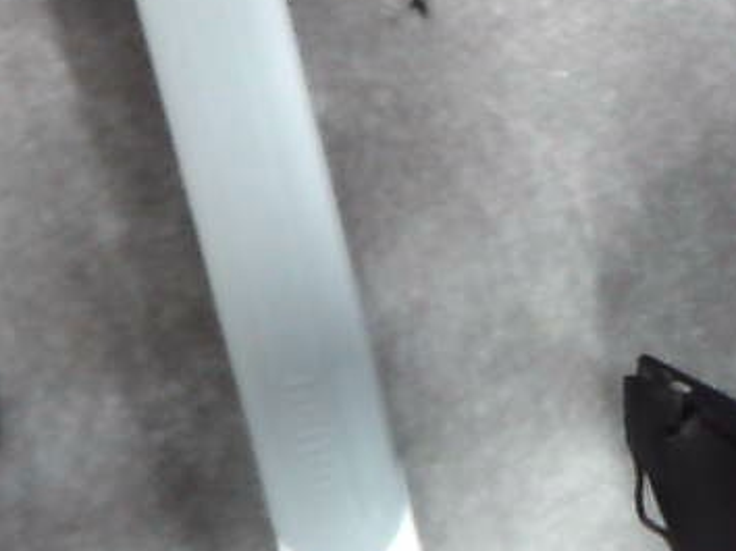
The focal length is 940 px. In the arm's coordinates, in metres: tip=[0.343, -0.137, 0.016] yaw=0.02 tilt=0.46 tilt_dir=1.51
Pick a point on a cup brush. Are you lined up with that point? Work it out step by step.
Cup brush: at (238, 181)
Where the gripper would land: (312, 394)
Gap right in the image ≈ -0.009 m
Gap up in the image ≈ 0.028 m
Image right, in the arm's axes = (cos(yaw), sin(yaw)) = (cos(0.02), sin(0.02)) = (1.000, 0.020)
Image up, in the arm's axes = (-sin(yaw), cos(yaw)) = (-0.020, 1.000)
Move = gap right · image right + gap up · image up = -0.009 · (1.000, 0.020) + 0.028 · (-0.020, 1.000) = (-0.010, 0.028) m
Goal = tip + move = (0.343, -0.137) + (-0.010, 0.028) = (0.333, -0.109) m
Length of the move = √((-0.010)² + 0.028²) = 0.030 m
Lined up (within 0.02 m)? 0.030 ≥ 0.02, so no
